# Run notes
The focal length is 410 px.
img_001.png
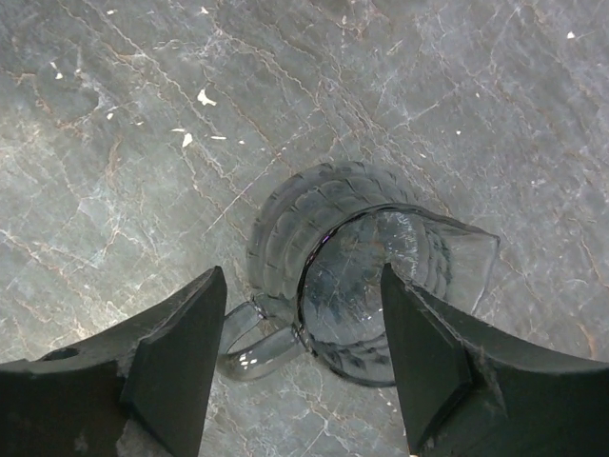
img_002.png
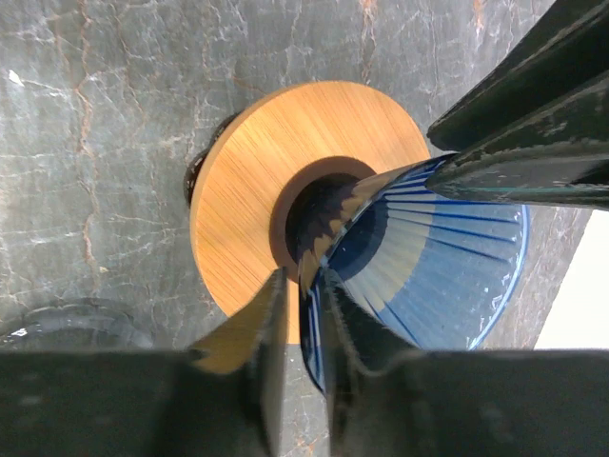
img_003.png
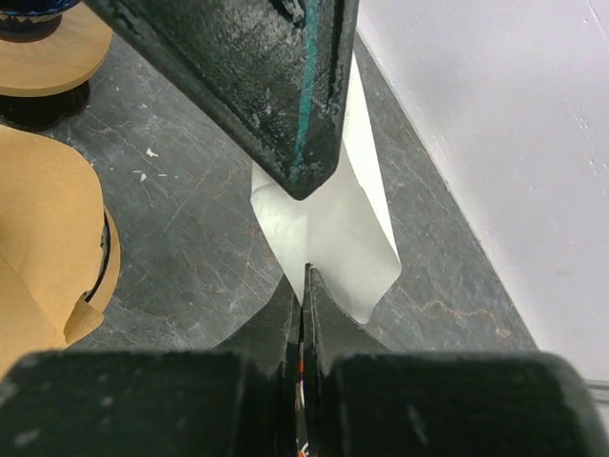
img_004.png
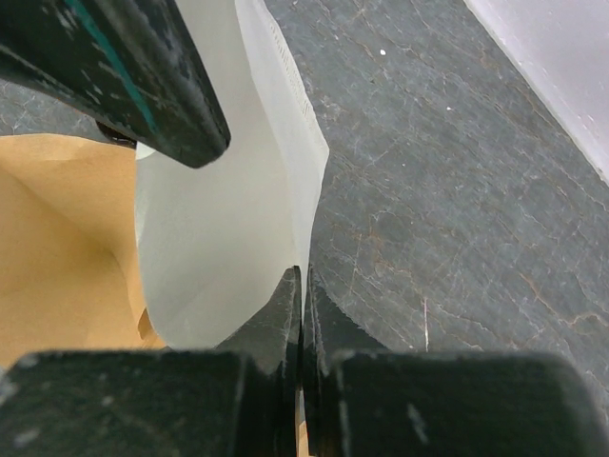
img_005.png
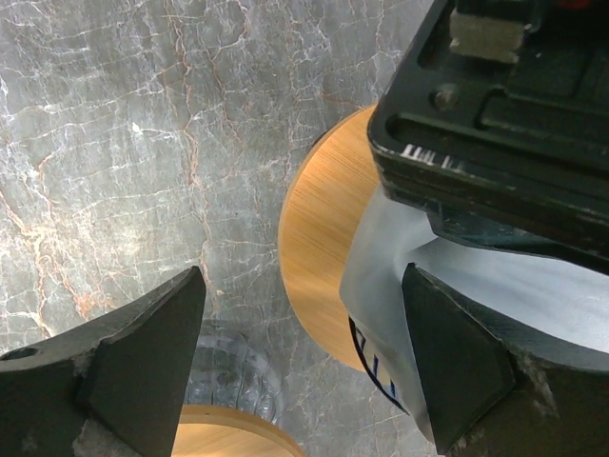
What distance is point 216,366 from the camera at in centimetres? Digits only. 21.9
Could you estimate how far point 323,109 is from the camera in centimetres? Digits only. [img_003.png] 8.6
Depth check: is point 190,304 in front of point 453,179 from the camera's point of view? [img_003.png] yes
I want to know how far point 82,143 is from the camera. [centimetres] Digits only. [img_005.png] 22.1
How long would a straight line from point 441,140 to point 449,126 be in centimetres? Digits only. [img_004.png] 2.3
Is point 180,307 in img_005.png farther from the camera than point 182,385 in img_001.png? yes
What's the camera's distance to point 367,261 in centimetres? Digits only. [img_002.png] 18.7
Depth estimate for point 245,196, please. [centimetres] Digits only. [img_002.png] 15.7
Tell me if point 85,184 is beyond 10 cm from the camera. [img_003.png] yes
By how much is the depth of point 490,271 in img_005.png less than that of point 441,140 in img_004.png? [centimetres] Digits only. 30.5
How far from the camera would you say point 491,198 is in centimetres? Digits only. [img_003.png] 59.8
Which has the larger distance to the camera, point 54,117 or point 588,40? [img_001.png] point 588,40
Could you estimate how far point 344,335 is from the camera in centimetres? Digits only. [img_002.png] 8.6
